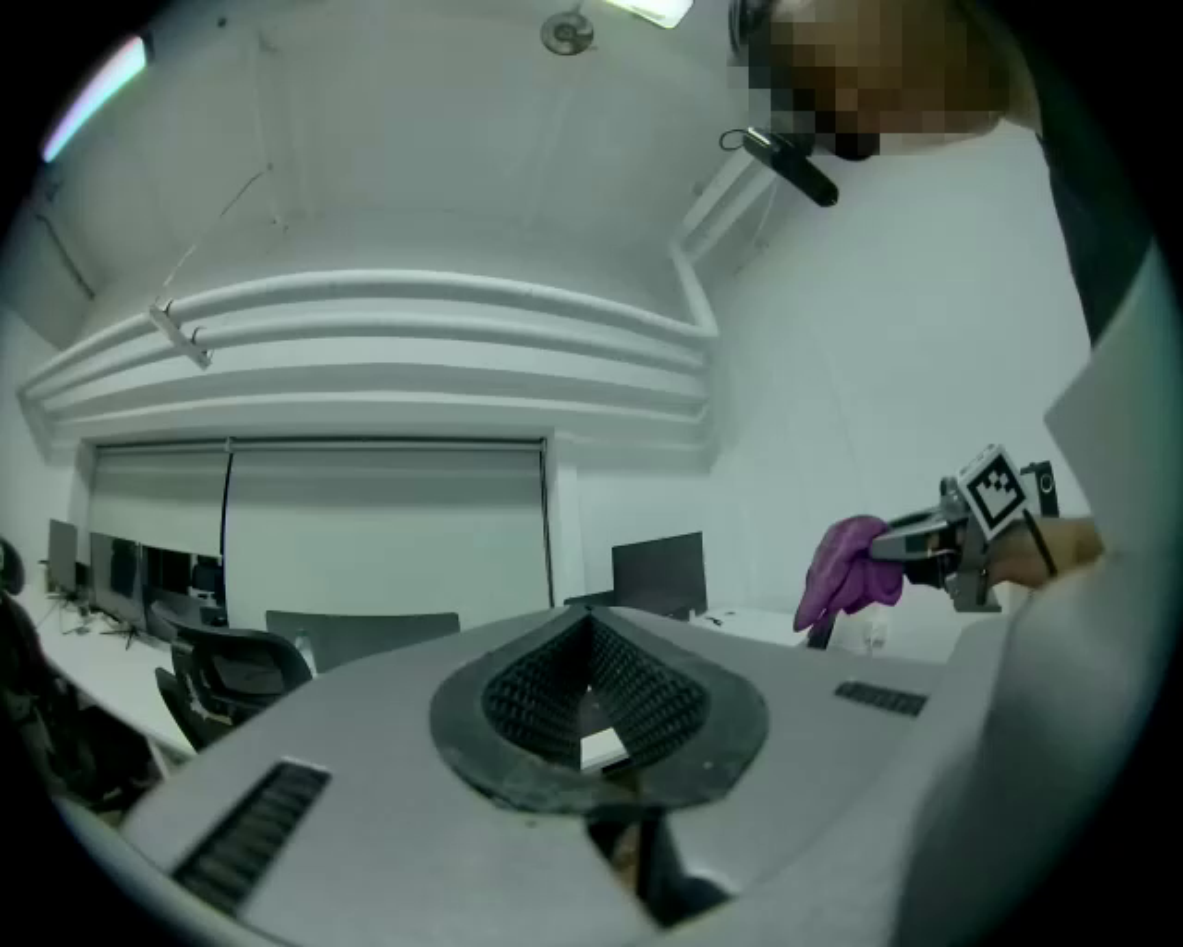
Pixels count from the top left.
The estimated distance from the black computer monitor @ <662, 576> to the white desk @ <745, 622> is 502 mm.
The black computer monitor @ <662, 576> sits 1171 mm from the camera.
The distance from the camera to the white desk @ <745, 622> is 1141 mm.
